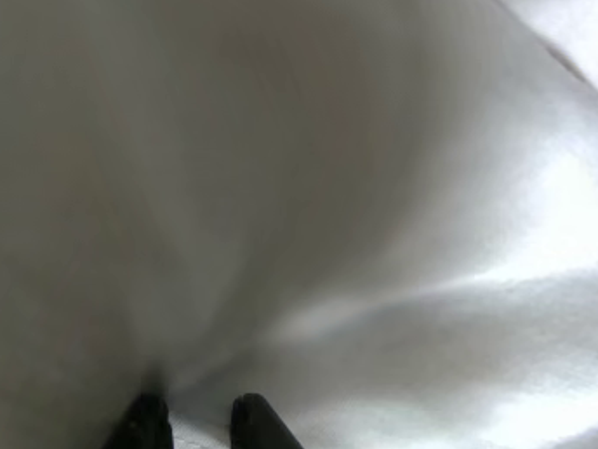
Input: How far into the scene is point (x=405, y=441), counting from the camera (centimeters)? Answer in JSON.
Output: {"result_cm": 11.3}
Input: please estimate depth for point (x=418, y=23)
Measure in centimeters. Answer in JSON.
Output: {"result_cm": 9.3}
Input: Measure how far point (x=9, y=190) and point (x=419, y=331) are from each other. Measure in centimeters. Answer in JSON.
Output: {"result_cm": 7.6}
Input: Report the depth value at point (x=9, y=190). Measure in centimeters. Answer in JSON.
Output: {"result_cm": 7.9}
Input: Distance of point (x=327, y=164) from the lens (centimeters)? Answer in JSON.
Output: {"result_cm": 9.4}
